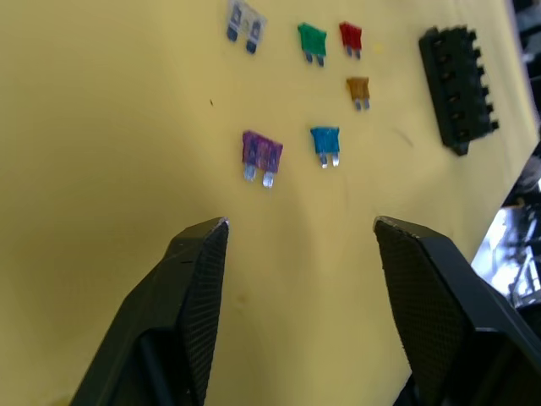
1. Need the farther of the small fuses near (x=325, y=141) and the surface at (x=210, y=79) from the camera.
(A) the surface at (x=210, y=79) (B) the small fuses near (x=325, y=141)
B
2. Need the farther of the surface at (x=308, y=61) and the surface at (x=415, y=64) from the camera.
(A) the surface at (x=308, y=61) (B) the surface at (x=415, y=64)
B
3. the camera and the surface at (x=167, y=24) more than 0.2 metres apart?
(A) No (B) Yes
A
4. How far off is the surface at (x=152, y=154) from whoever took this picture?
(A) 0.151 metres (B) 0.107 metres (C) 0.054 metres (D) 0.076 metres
B
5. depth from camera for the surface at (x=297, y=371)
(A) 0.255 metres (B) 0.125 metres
B
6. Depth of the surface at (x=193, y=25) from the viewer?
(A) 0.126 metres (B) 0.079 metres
A
